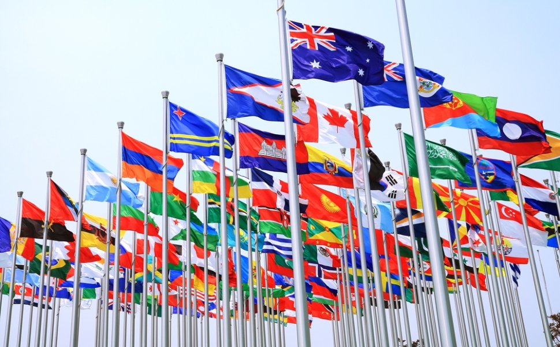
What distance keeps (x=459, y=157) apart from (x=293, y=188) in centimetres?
1297

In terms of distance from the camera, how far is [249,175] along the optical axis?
820 inches

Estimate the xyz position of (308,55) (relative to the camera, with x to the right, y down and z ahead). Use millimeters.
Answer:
(604, -2496, 12539)

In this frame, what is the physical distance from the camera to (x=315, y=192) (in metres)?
22.5

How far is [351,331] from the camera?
32.1m

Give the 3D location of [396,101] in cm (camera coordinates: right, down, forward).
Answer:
(320, -198, 1633)

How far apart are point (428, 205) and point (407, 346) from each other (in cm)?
1870

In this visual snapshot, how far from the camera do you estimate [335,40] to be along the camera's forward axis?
1309 centimetres

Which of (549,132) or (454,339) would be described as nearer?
(454,339)

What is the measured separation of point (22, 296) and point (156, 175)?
1289 cm

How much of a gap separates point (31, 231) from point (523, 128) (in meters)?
18.7

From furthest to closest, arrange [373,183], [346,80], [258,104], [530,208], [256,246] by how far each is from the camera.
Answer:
[530,208] → [256,246] → [373,183] → [258,104] → [346,80]

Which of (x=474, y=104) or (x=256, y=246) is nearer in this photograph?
(x=474, y=104)

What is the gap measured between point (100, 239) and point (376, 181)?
12.3m

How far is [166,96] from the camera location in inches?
715

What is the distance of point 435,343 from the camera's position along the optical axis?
33719 millimetres

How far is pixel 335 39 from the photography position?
1309 centimetres

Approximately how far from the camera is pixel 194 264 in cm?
3067

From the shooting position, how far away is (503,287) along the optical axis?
2627 centimetres

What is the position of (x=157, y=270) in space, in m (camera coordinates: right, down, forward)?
(-6.63, 5.25, 32.03)

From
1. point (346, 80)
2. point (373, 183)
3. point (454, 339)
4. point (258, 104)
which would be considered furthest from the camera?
point (373, 183)

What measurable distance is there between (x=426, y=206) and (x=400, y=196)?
44.3 feet

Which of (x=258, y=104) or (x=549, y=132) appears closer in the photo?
(x=258, y=104)
